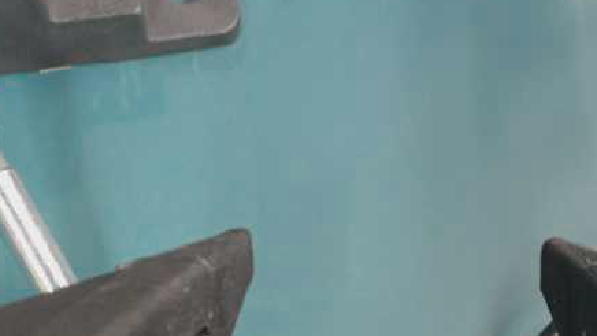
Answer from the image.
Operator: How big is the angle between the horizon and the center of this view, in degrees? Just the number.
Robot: 69
